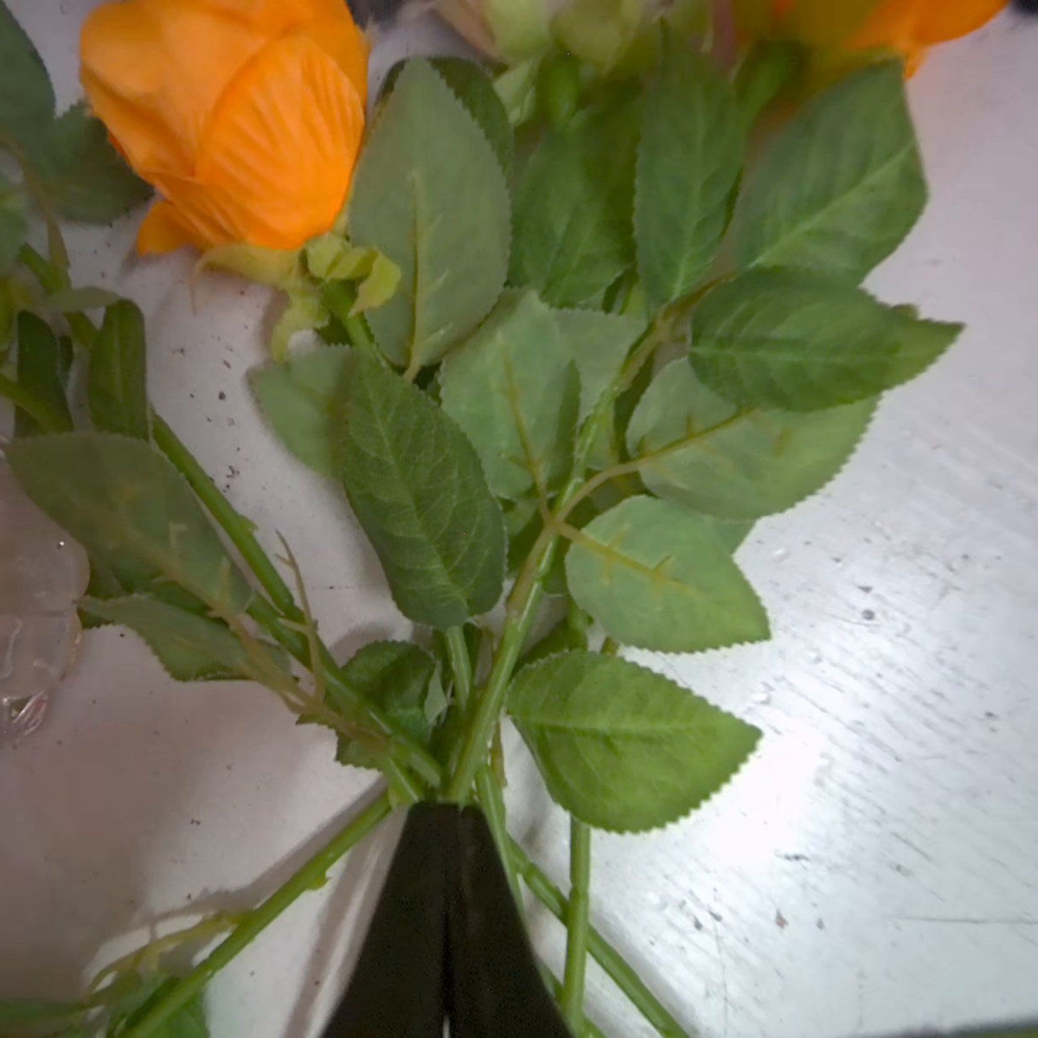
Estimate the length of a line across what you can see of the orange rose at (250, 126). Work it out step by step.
Actual size: about 5.7 cm
Opposite edges: (106, 126), (363, 126)
Apparent size = 363 - 106 = 257 px
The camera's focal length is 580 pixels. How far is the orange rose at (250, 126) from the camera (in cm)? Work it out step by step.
Distance = focal length * actual size / apparent size = 580 * 5.7 / 257 = 12.9 cm
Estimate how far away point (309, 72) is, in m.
0.125
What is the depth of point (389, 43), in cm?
16.1
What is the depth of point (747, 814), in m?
0.147
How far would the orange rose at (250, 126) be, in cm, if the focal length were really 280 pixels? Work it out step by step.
Distance = focal length * actual size / apparent size = 280 * 5.7 / 257 = 6.2 cm
